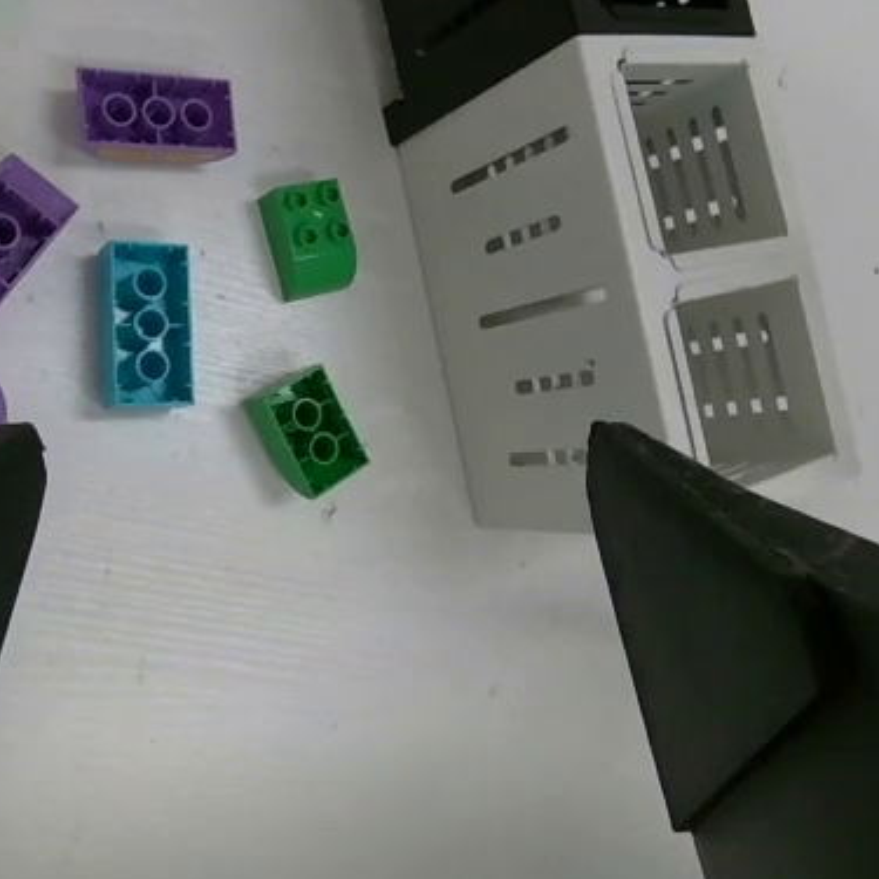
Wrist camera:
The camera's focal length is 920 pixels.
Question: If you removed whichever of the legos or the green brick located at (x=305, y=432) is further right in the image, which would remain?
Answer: the legos

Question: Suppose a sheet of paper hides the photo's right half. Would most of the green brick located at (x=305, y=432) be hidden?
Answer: no

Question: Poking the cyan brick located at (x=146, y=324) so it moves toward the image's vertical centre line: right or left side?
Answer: left

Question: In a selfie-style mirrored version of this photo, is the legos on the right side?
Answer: yes

